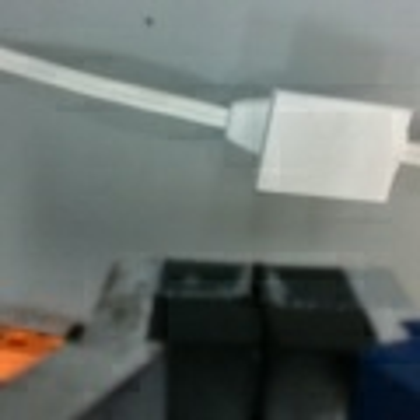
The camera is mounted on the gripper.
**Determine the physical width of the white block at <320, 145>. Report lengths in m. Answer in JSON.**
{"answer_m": 0.028}

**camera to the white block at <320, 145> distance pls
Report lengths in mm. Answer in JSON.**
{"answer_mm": 161}

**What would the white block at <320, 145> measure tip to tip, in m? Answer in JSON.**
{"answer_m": 0.042}

